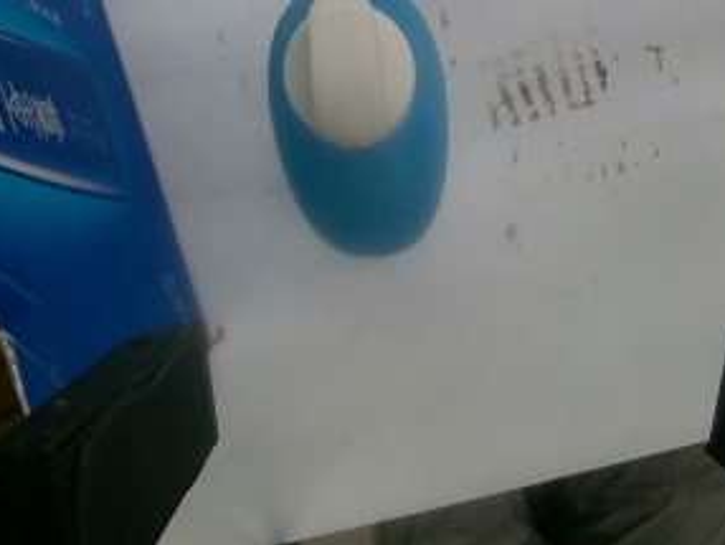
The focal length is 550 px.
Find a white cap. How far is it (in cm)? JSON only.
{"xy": [348, 69], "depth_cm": 12.9}
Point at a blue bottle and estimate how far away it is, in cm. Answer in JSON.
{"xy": [363, 135], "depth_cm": 14.1}
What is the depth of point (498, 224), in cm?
33.0
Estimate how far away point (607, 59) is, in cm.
31.5
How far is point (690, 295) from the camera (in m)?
0.34
